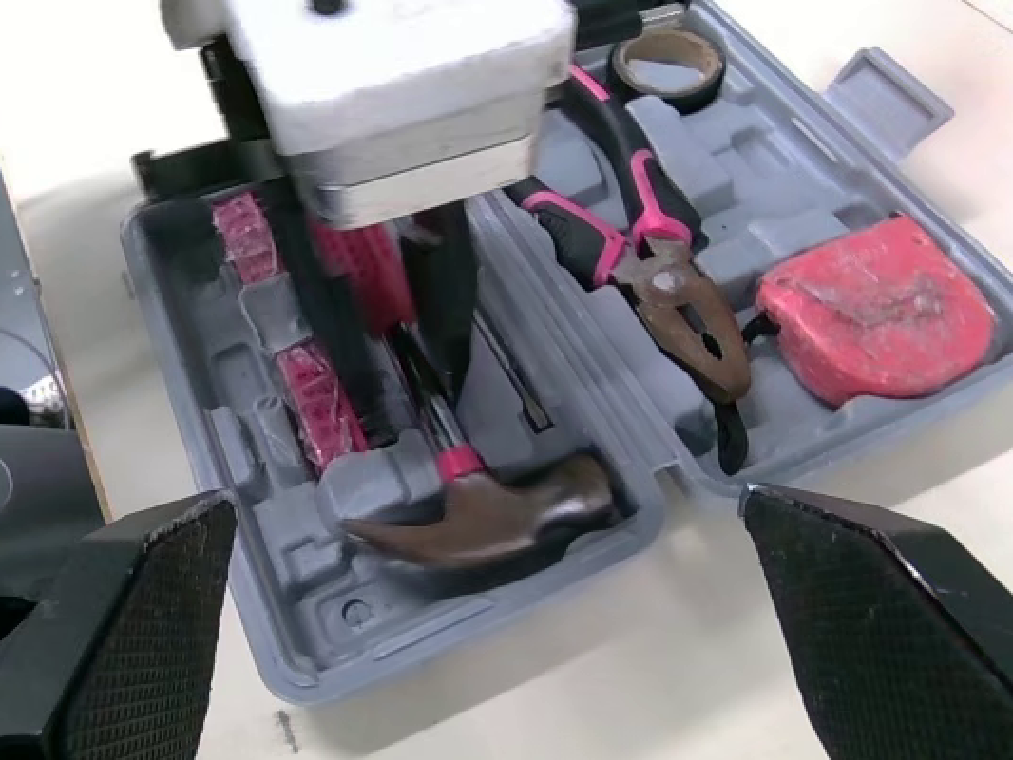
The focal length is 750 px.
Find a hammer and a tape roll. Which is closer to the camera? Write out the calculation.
Hammer: at (493, 523), depth: about 21.2 cm
Tape roll: at (666, 48), depth: about 29.4 cm
Depths: 21.2 < 29.4
Answer: hammer
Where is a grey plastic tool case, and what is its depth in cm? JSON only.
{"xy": [785, 168], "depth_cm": 26.3}
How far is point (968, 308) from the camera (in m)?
0.219
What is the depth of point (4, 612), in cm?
35.8
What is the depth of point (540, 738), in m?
0.198
